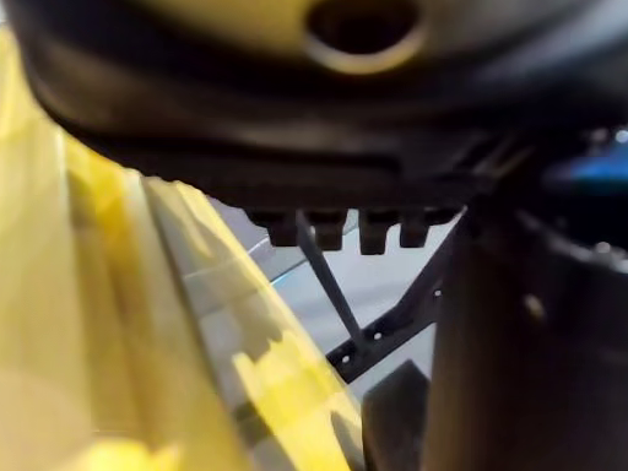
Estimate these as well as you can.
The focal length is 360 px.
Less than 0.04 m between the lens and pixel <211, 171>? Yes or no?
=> No
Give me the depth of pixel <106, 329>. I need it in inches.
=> About 3.9 in.
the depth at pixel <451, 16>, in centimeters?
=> It's about 4.2 cm away.
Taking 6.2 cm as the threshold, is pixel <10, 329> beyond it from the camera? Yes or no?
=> Yes
